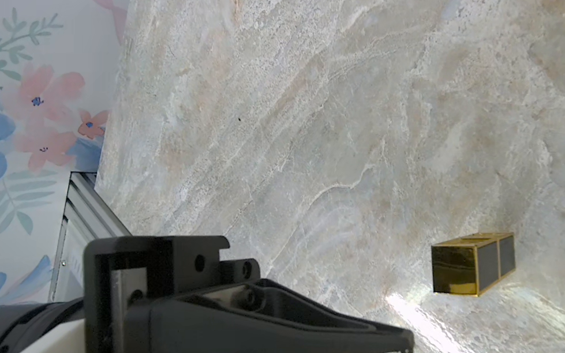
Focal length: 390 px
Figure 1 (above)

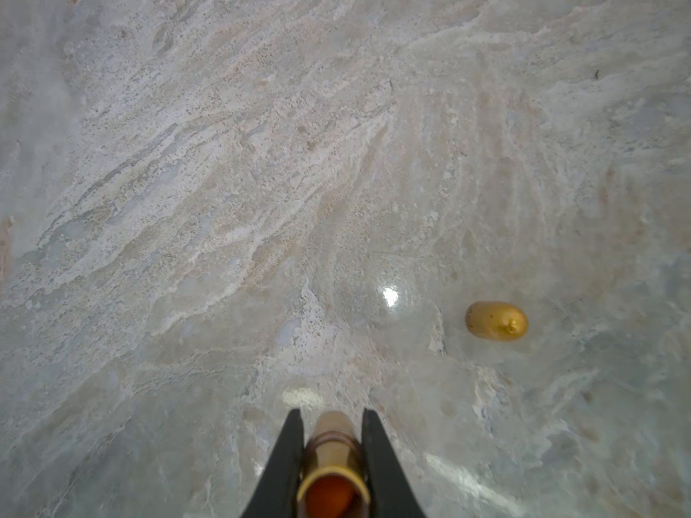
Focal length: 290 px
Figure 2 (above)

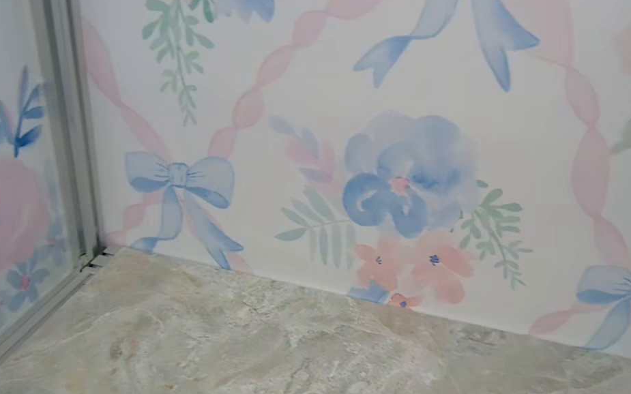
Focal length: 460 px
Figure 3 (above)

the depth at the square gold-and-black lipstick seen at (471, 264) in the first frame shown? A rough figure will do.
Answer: About 16 centimetres
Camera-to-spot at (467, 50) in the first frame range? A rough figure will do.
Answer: About 24 centimetres
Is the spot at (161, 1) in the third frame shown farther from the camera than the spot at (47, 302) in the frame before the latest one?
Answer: Yep
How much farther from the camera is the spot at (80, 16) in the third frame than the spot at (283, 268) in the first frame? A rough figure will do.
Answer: 18 centimetres
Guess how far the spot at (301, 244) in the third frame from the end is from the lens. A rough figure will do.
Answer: About 34 centimetres
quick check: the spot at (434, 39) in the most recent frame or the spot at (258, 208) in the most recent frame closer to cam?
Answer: The spot at (434, 39) in the most recent frame
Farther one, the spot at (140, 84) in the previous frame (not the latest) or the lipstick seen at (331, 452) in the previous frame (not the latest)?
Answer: The spot at (140, 84) in the previous frame (not the latest)
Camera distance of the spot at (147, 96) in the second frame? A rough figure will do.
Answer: About 22 centimetres
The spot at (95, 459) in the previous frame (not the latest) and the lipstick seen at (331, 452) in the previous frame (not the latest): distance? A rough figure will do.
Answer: About 20 centimetres
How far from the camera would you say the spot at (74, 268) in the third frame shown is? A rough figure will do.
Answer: About 59 centimetres
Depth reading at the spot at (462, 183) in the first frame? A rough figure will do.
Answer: About 24 centimetres
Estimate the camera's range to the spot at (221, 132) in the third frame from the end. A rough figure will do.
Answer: About 42 centimetres
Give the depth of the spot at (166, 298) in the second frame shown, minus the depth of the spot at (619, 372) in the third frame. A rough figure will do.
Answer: -32 centimetres
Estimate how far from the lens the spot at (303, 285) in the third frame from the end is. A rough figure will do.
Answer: About 34 centimetres
